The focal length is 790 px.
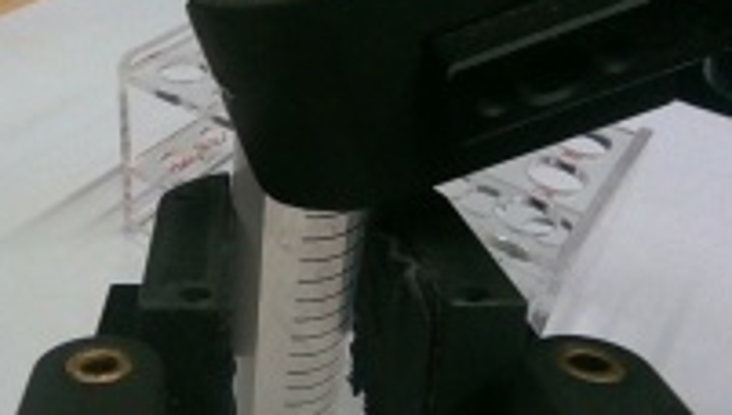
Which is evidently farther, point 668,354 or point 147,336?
point 668,354

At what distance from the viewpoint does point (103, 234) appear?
294mm

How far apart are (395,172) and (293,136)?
0.01 m

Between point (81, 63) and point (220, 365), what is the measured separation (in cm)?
35.7

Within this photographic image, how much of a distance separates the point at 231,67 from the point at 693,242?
311mm

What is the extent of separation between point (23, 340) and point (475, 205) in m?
0.15

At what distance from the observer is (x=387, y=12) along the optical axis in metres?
0.07

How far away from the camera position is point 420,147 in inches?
3.08

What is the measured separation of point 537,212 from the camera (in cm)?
23.2

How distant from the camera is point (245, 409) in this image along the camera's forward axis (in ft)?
0.32

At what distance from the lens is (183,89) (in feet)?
0.84

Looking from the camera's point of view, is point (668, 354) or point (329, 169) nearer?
point (329, 169)

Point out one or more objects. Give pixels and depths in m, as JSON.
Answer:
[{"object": "tube", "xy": [296, 340], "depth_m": 0.092}]

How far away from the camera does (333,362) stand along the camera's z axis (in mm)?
97

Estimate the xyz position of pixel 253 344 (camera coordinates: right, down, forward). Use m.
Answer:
(-0.013, 0.016, 0.092)

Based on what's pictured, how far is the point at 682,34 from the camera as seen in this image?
7.5 cm

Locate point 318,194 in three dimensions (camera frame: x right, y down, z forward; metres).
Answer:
(-0.005, -0.001, 0.079)

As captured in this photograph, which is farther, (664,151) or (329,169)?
(664,151)
